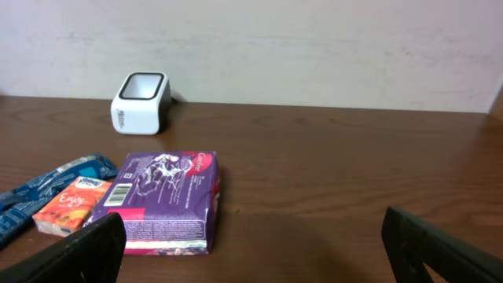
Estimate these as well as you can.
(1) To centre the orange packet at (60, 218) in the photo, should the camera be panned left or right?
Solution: left
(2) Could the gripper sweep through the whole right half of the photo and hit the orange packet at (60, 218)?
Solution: no
